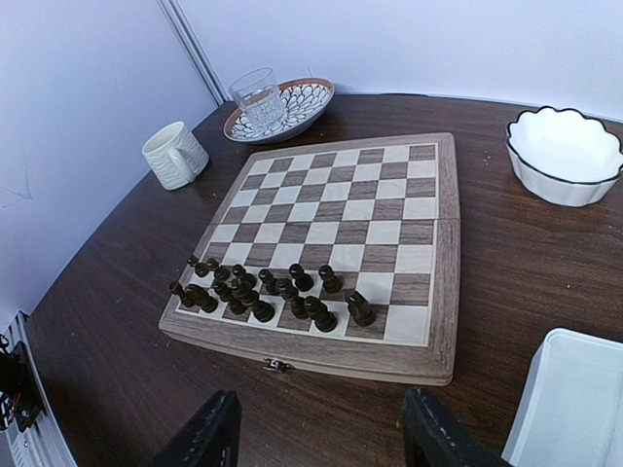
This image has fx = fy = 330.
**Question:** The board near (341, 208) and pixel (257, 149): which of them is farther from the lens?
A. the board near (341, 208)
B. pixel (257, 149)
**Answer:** B. pixel (257, 149)

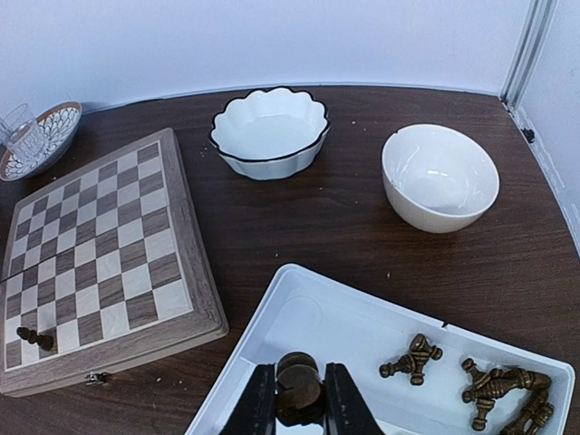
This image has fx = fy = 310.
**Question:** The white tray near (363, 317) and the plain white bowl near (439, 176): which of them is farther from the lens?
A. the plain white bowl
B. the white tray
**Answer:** A. the plain white bowl

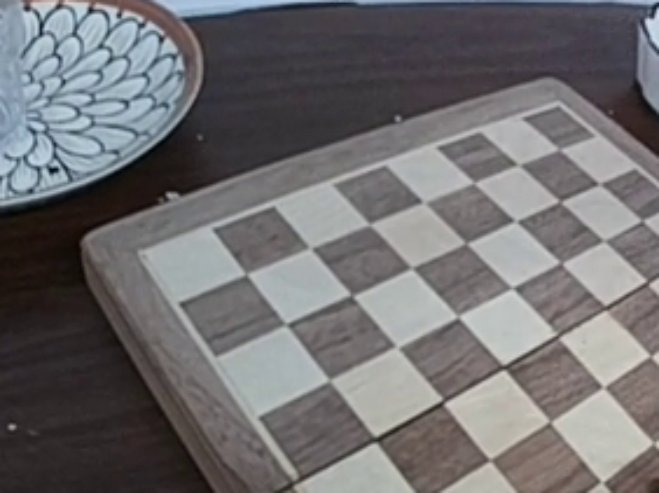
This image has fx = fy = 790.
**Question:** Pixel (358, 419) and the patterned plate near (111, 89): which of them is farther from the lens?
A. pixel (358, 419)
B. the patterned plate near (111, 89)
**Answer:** B. the patterned plate near (111, 89)

